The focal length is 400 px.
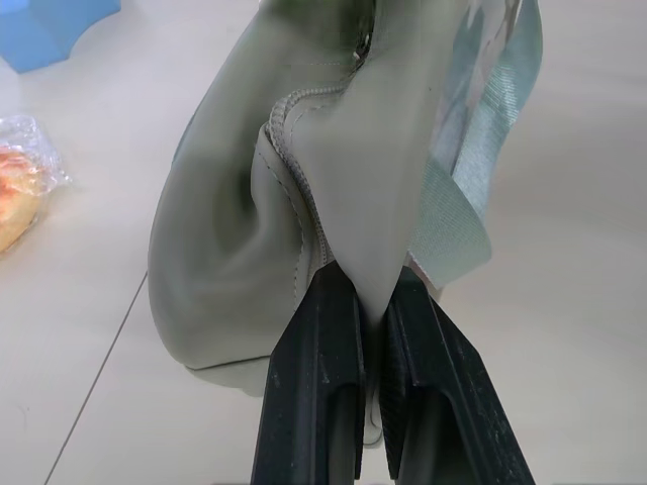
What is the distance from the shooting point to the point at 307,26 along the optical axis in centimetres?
11.0

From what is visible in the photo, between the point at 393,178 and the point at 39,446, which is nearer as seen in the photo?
the point at 393,178

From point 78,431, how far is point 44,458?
2.0cm

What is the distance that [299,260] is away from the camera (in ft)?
0.32

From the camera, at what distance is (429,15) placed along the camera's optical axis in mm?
80

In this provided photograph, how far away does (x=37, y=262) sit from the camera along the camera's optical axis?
0.27 meters

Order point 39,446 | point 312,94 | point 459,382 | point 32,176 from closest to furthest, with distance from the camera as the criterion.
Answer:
point 459,382 → point 312,94 → point 39,446 → point 32,176

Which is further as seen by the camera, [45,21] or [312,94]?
[45,21]

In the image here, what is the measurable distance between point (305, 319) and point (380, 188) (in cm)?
2.6

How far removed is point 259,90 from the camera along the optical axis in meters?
0.10

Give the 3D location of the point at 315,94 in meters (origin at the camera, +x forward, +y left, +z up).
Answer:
(0.092, 0.002, 0.035)

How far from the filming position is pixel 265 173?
0.288 feet

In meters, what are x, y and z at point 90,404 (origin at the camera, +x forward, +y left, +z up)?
(0.221, 0.130, -0.090)

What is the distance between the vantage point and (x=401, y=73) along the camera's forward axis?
76 millimetres

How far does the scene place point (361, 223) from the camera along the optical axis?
72 mm

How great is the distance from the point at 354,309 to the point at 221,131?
0.202 feet

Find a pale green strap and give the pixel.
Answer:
(476, 162)

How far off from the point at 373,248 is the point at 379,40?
4.6 centimetres
